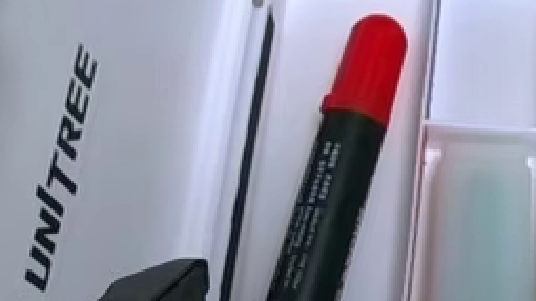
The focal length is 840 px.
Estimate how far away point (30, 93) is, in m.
0.168
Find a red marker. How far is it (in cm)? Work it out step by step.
Location: (314, 268)
Endpoints: (287, 233), (349, 251)
Span in pixels = √((349 − 287)² + (251 − 233)²) = 65 px
Real span ≈ 1.6 cm
Distance from the camera = focal length × real span ÷ span in pixels = 840 × 1.6 ÷ 65 = 20.7 cm
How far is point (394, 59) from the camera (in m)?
0.228
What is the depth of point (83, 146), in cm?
18.1
